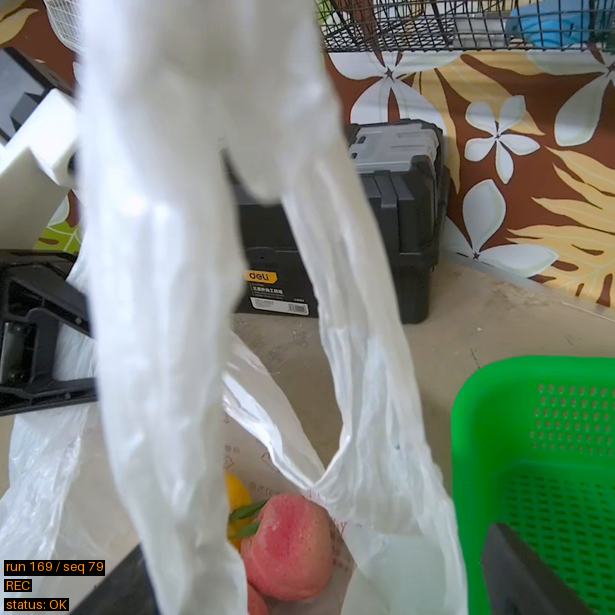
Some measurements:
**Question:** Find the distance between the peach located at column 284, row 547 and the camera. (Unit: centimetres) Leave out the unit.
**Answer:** 27.9

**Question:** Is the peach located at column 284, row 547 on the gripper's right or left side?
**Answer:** left

